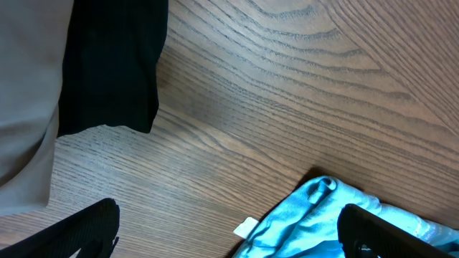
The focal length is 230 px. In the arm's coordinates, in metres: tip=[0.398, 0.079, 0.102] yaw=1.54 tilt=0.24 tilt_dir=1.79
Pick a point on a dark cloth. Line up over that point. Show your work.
Dark cloth: pixel (117, 28)
Where the gripper would land: (198, 119)
Error right in the image ~ -0.040 m
Error up in the image ~ 0.069 m
Image right, in the arm's axes = (cos(yaw), sin(yaw)) = (cos(1.54), sin(1.54)) = (0.031, 1.000)
Image up, in the arm's axes = (-sin(yaw), cos(yaw)) = (-1.000, 0.031)
Move = error right * image right + error up * image up = -0.040 * (0.031, 1.000) + 0.069 * (-1.000, 0.031) = (-0.070, -0.038) m
Goal = tip + move = (0.398, 0.079) + (-0.070, -0.038) = (0.328, 0.041) m
Distance to move = sqrt((-0.070)**2 + (-0.038)**2) = 0.080 m
Lined up already (within 0.02 m)? 0.080 >= 0.02, so no
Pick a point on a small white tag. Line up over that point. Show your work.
Small white tag: pixel (244, 228)
Where the gripper would land: (198, 119)
Error right in the image ~ 0.045 m
Error up in the image ~ -0.133 m
Image right, in the arm's axes = (cos(yaw), sin(yaw)) = (cos(1.54), sin(1.54)) = (0.031, 1.000)
Image up, in the arm's axes = (-sin(yaw), cos(yaw)) = (-1.000, 0.031)
Move = error right * image right + error up * image up = 0.045 * (0.031, 1.000) + (-0.133) * (-1.000, 0.031) = (0.134, 0.041) m
Goal = tip + move = (0.398, 0.079) + (0.134, 0.041) = (0.532, 0.120) m
Distance to move = sqrt(0.134**2 + 0.041**2) = 0.140 m
Lined up already (within 0.02 m)? 0.140 >= 0.02, so no
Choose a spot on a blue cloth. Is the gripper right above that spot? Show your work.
Blue cloth: pixel (295, 233)
Where the gripper would land: (198, 119)
Error right in the image ~ 0.097 m
Error up in the image ~ -0.133 m
Image right, in the arm's axes = (cos(yaw), sin(yaw)) = (cos(1.54), sin(1.54)) = (0.031, 1.000)
Image up, in the arm's axes = (-sin(yaw), cos(yaw)) = (-1.000, 0.031)
Move = error right * image right + error up * image up = 0.097 * (0.031, 1.000) + (-0.133) * (-1.000, 0.031) = (0.136, 0.093) m
Goal = tip + move = (0.398, 0.079) + (0.136, 0.093) = (0.534, 0.172) m
Distance to move = sqrt(0.136**2 + 0.093**2) = 0.165 m
Lined up (within 0.02 m)? 0.165 >= 0.02, so no
